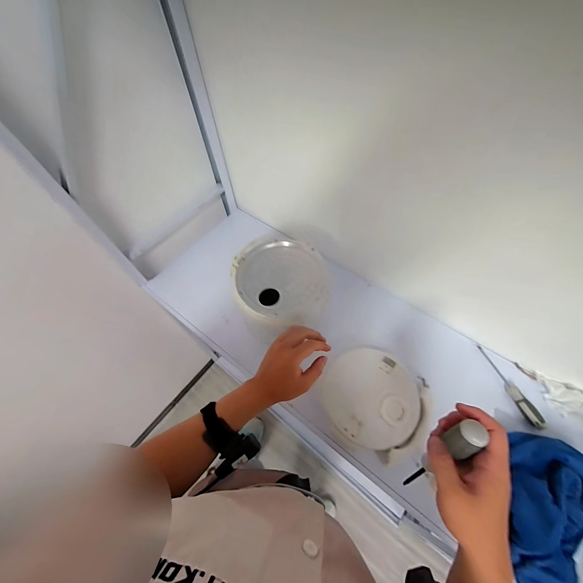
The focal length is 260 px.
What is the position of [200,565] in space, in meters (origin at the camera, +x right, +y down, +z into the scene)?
(-0.069, 0.207, 0.199)

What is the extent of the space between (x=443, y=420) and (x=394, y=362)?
286 millimetres

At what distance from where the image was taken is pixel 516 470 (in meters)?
0.47

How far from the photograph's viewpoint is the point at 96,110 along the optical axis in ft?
1.59

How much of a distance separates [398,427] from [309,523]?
12.50 inches

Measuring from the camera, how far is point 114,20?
0.45 m

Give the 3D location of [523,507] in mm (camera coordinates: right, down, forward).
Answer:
(395, 370, 448)

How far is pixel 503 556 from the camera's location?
25.9 centimetres

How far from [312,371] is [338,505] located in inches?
47.16

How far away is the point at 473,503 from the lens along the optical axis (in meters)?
0.26

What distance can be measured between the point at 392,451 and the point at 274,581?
0.40 meters

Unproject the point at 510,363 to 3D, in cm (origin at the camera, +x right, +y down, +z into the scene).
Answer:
(53.2, 17.5, 63.9)

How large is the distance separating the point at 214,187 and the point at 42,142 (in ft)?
1.39

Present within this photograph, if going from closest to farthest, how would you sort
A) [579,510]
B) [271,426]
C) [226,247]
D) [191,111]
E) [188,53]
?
1. [579,510]
2. [188,53]
3. [191,111]
4. [226,247]
5. [271,426]

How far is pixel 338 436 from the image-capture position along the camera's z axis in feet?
1.79

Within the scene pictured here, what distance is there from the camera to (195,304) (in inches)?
37.00

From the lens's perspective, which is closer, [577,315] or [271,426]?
[577,315]

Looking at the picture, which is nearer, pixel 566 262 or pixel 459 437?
pixel 459 437

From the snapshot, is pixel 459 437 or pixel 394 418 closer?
pixel 459 437

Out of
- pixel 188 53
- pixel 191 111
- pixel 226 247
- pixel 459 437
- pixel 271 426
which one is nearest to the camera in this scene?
pixel 459 437

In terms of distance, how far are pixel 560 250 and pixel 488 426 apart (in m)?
0.55

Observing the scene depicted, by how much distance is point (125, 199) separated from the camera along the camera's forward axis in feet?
2.05

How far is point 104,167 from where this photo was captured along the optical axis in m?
0.55
